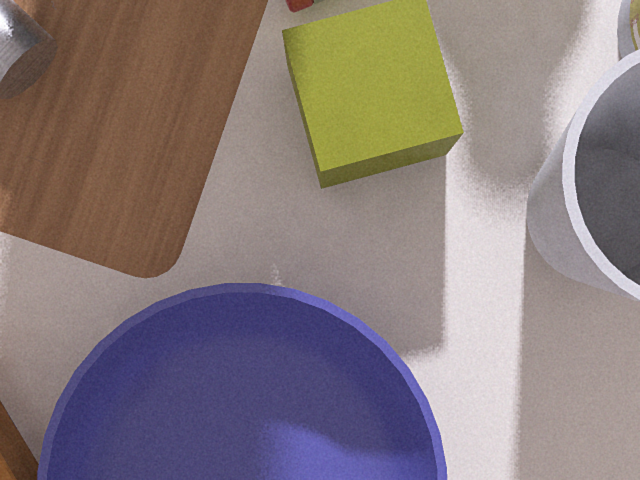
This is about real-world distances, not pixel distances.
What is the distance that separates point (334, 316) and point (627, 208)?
0.110 meters

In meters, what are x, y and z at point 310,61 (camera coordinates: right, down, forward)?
(-0.003, -0.054, 0.316)

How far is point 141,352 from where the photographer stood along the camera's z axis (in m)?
0.337

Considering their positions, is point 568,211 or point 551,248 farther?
point 551,248

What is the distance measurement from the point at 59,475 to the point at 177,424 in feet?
0.140

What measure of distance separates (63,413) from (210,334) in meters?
0.053

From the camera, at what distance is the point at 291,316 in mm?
335

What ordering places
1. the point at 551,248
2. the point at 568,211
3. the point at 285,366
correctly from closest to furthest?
the point at 568,211 → the point at 551,248 → the point at 285,366

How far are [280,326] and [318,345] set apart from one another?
0.55 inches

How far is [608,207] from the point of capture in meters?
0.354

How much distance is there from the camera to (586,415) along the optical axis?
0.353 meters

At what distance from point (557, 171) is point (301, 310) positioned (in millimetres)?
100

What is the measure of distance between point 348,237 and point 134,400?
0.090 meters

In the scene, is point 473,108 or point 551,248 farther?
point 473,108

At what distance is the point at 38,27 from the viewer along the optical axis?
13.60 inches

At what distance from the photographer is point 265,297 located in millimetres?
327

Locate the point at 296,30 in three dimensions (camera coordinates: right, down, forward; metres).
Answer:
(-0.007, -0.064, 0.317)

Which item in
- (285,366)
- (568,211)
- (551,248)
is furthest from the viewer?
(285,366)

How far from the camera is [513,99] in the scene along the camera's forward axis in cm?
36.0

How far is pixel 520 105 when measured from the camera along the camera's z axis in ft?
1.182

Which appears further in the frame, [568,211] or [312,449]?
[312,449]

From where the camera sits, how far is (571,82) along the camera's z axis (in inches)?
14.21

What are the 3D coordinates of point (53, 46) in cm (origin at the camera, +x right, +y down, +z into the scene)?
(-9.0, -6.5, 35.1)
